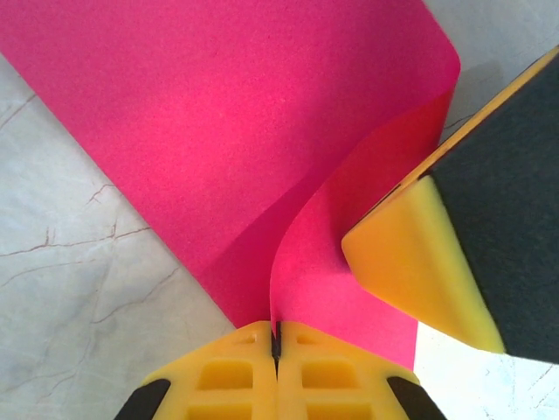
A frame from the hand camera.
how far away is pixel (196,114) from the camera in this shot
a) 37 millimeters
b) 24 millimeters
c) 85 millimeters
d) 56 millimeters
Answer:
c
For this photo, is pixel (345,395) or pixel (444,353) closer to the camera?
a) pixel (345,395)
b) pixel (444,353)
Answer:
a
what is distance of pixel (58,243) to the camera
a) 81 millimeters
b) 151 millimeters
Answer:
a
